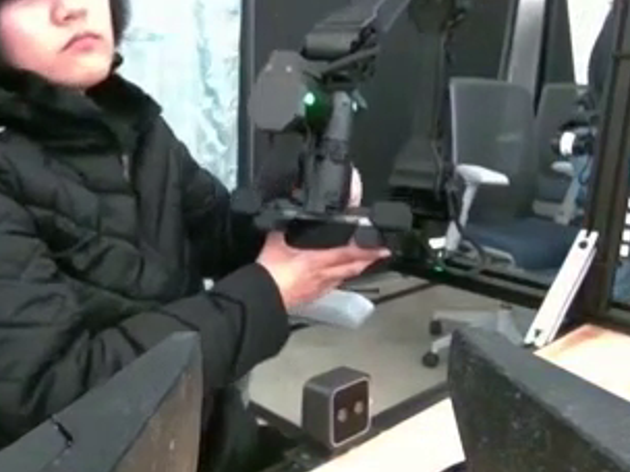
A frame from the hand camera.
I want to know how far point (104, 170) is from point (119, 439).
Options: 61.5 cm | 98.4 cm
61.5 cm
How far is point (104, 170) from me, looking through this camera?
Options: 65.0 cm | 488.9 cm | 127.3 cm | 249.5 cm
65.0 cm
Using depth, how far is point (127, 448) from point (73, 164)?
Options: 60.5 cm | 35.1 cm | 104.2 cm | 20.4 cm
60.5 cm
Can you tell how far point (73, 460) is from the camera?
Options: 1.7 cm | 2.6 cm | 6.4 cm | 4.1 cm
6.4 cm
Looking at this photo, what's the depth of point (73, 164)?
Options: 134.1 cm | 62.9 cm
62.9 cm
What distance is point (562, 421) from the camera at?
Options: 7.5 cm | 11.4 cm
7.5 cm
